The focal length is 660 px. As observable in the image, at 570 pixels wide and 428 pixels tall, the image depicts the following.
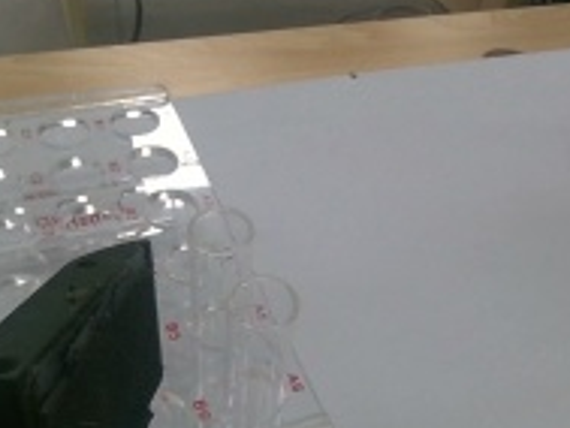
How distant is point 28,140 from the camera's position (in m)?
0.229

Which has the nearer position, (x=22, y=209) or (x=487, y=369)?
(x=22, y=209)

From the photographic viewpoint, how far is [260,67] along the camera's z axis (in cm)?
45.3

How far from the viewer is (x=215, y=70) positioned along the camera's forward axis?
0.446 m

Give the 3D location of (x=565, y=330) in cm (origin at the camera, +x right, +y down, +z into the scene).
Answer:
(12.2, 5.0, 27.3)

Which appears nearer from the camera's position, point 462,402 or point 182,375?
point 182,375

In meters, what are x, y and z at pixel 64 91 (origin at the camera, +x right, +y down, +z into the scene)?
(-0.131, -0.072, 0.412)

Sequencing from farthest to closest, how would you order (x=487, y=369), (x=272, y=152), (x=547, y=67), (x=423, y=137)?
(x=547, y=67)
(x=423, y=137)
(x=272, y=152)
(x=487, y=369)

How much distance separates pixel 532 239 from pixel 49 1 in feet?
6.162

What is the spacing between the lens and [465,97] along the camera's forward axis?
0.408 m

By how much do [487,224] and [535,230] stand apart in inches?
0.98

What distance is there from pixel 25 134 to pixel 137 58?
23.0 cm

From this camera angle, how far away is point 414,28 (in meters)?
0.518

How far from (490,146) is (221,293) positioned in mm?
240

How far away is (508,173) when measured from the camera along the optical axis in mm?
354

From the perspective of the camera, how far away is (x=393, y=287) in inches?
11.18

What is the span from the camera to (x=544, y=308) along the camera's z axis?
28.1 centimetres

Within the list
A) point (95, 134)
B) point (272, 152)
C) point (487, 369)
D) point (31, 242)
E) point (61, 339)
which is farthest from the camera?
point (272, 152)

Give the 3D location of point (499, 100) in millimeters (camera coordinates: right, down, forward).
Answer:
(136, -71, 410)

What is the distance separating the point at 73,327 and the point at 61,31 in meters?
1.871

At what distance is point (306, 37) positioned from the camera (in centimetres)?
49.0

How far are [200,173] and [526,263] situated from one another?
6.56 inches
